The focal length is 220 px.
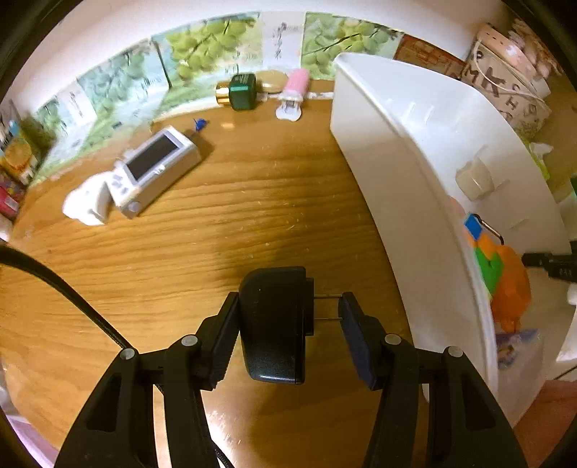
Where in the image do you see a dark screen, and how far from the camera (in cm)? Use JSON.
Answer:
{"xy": [151, 156], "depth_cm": 16.4}

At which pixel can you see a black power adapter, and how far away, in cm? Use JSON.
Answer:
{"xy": [276, 324], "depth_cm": 9.6}

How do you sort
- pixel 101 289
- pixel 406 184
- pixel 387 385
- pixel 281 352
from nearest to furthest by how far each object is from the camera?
pixel 387 385 → pixel 281 352 → pixel 406 184 → pixel 101 289

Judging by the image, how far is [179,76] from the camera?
23.9 cm

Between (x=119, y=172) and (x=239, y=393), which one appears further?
(x=119, y=172)

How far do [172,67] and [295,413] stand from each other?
1.414 ft

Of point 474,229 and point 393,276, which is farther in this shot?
point 393,276

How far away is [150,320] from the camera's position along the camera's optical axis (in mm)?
138

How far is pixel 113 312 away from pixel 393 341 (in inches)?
7.86

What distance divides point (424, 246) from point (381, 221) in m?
0.052

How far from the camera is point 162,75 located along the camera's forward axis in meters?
0.224

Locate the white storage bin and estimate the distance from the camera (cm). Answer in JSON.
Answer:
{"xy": [408, 151], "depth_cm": 10.2}

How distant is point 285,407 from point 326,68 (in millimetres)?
419

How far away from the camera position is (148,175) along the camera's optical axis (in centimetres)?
15.6

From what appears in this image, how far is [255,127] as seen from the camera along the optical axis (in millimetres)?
211

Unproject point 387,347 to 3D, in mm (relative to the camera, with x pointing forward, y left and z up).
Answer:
(68, -35, -39)

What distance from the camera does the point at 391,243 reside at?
0.489ft

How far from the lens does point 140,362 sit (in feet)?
0.198

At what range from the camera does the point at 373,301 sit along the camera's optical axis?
15.2cm

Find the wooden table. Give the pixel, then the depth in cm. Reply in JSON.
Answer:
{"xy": [252, 216], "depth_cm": 17.2}

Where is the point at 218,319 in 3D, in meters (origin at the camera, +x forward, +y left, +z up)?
(0.089, 0.030, -0.034)
